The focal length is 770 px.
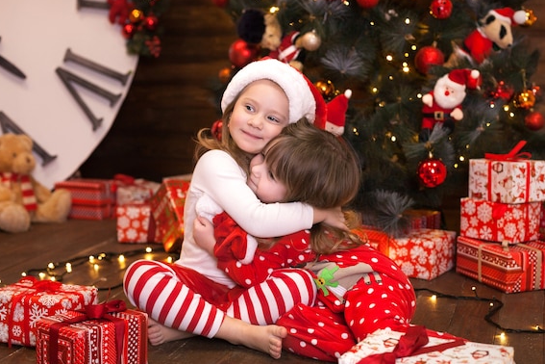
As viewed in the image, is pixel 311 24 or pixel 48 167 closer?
pixel 311 24

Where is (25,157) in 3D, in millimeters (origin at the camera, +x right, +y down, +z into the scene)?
(-989, -98, 3095)

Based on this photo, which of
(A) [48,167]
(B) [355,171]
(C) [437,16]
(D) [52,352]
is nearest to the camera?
(D) [52,352]

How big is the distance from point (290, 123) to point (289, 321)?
1.61 ft

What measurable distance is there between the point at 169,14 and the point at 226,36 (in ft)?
0.93

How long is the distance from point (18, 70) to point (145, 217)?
2.88 ft

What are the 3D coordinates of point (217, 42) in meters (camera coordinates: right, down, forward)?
(-0.24, -0.60, 3.37)

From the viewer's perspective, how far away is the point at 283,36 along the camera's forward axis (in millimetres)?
2669

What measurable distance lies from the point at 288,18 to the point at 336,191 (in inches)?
39.9

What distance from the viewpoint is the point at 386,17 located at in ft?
8.46

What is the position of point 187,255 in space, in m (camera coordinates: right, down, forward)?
(-0.21, 0.18, 1.92)

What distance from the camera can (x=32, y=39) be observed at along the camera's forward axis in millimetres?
3168

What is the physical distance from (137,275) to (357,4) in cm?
135

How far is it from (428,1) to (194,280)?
150cm

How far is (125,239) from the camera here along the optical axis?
9.34 feet

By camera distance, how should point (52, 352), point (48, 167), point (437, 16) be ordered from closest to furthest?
point (52, 352) → point (437, 16) → point (48, 167)

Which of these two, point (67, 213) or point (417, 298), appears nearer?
point (417, 298)

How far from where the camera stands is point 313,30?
8.30 ft

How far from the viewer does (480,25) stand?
101 inches

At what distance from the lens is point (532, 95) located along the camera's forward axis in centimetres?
254

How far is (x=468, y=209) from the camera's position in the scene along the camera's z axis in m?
2.37

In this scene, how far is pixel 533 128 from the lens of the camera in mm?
2572

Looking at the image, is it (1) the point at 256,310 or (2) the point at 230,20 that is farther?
(2) the point at 230,20
